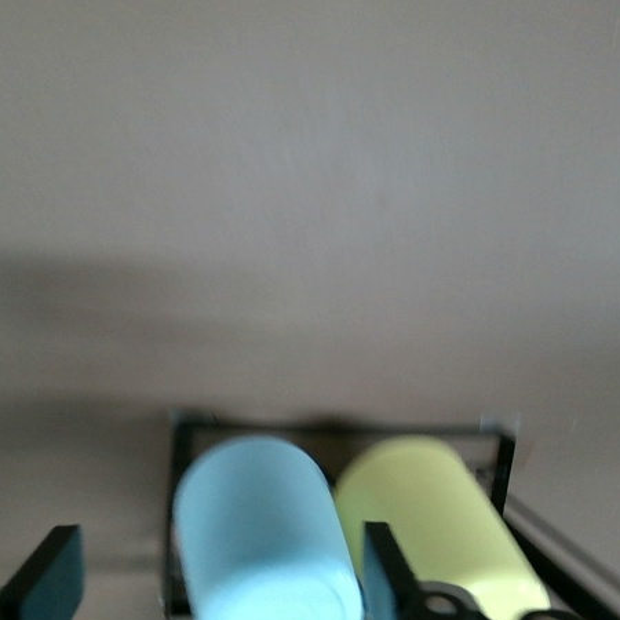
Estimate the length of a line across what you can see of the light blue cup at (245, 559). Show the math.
Real size ≈ 6.5 cm
Edge pixels: (183, 574), (343, 537)
Size in the image = √((343 - 183)² + (574 - 537)²) = 164 px
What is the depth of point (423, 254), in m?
0.337
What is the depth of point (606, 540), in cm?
41.5
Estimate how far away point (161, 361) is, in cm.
32.2
